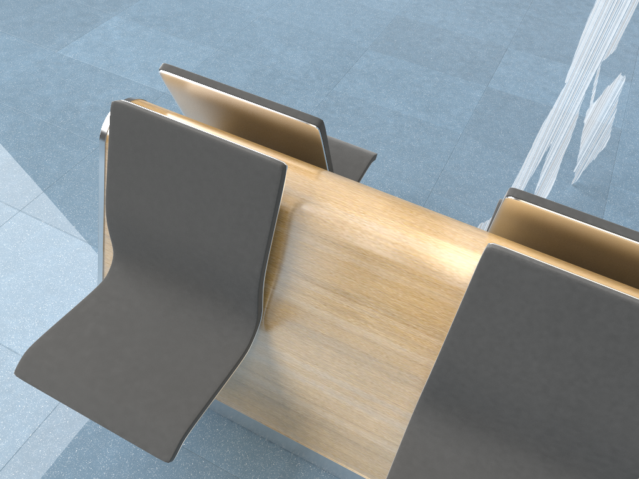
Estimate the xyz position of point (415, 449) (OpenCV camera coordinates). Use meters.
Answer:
(0.24, 0.52, 1.36)

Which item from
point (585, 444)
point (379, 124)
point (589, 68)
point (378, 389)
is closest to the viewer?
point (585, 444)

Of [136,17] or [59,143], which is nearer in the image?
[59,143]

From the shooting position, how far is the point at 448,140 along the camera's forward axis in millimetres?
2786

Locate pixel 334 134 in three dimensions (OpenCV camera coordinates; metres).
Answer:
(0.07, -0.52, 2.76)

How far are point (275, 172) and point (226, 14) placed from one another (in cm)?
260

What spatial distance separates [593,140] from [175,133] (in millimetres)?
1877

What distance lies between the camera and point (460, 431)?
1.37m

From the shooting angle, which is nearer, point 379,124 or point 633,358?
point 633,358

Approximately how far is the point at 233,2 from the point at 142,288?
258cm

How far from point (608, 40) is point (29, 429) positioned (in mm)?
2255

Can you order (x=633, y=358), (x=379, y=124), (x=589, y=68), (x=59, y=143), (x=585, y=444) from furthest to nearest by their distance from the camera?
(x=379, y=124) → (x=59, y=143) → (x=589, y=68) → (x=585, y=444) → (x=633, y=358)

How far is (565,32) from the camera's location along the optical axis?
3597mm

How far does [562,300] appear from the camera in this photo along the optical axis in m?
1.11

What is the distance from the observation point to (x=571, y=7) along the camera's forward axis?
12.6 feet

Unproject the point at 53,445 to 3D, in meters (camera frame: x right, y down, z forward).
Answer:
(-0.81, 0.63, 1.69)

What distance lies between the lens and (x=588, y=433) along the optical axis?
120 centimetres

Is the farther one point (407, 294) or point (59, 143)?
point (59, 143)

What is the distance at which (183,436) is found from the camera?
4.35 feet

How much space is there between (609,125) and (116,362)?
219cm

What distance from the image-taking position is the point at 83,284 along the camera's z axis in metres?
2.08

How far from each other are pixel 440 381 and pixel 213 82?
951 mm

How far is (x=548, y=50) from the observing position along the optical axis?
3434 millimetres
